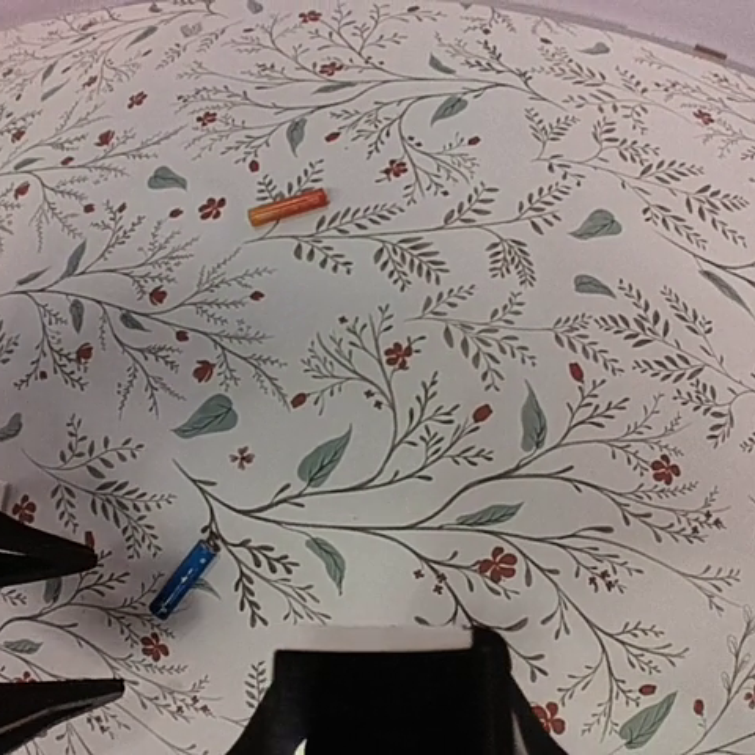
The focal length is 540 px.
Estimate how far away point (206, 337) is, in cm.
26.3
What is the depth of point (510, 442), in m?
0.23
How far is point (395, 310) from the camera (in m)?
0.26
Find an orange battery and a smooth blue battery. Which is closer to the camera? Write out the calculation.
Orange battery: at (312, 200), depth: about 27.7 cm
Smooth blue battery: at (200, 559), depth: about 22.0 cm
Depths: 22.0 < 27.7
Answer: smooth blue battery
